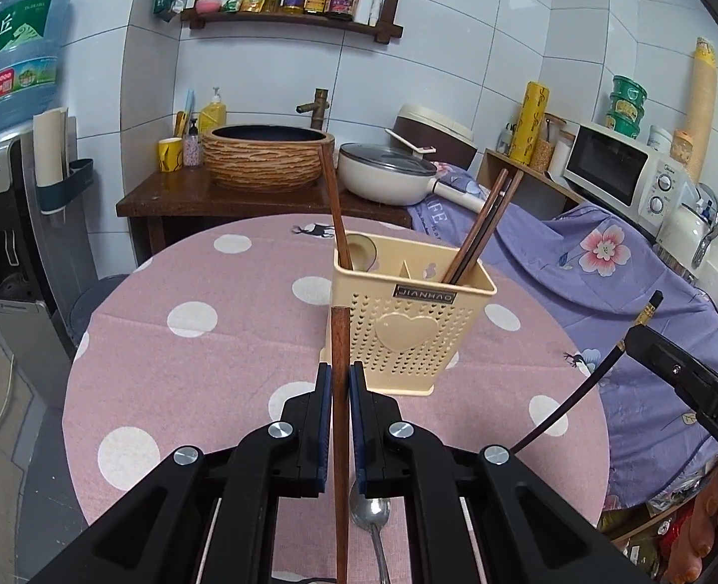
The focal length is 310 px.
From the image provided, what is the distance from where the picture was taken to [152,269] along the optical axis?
0.416 meters

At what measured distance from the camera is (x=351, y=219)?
0.697 metres

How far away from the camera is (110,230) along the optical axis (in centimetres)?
67.6

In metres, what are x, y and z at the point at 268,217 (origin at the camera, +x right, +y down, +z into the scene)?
(-0.195, -0.161, 0.633)

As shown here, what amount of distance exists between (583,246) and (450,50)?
0.883m

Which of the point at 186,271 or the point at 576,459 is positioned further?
the point at 186,271

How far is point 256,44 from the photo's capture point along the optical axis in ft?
2.530

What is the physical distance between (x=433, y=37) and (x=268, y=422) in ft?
4.280

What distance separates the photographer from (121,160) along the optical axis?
0.573 metres

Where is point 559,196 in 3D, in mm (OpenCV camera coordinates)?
(785, -368, 971)

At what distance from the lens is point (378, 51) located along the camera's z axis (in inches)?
34.42

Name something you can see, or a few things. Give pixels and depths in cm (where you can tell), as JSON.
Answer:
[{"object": "purple floral cloth", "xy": [593, 265], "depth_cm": 65.3}, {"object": "metal spoon", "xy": [373, 521], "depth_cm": 20.5}, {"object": "pink polka-dot round table", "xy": [203, 356], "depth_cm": 31.7}, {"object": "microwave", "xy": [619, 175]}, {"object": "water dispenser", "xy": [7, 205]}, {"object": "woven basin", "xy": [268, 158], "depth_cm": 65.9}]

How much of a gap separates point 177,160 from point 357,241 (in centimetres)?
88.7

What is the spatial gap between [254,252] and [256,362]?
24.3 cm

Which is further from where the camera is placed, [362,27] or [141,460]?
[362,27]

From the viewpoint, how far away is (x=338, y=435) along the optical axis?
4.83 inches

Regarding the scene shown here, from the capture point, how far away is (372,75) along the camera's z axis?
93.0 cm

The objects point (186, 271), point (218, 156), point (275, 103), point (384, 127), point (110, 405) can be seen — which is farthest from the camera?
point (384, 127)
